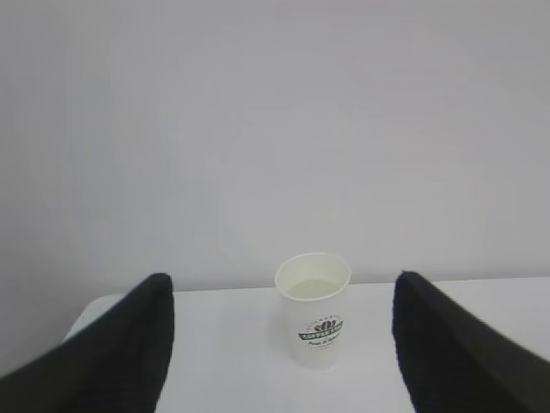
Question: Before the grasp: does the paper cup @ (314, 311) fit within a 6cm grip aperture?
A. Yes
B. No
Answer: B

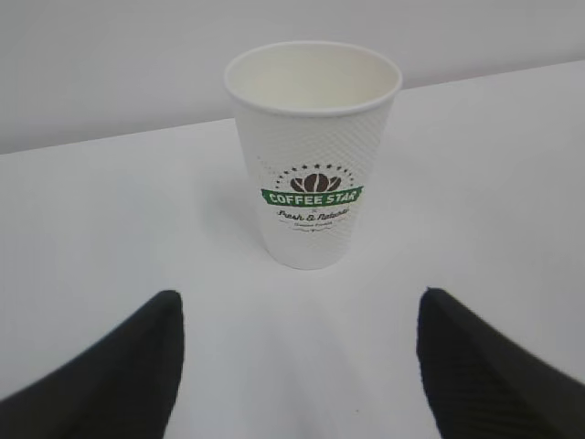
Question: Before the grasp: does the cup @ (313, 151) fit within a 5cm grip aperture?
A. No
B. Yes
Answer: A

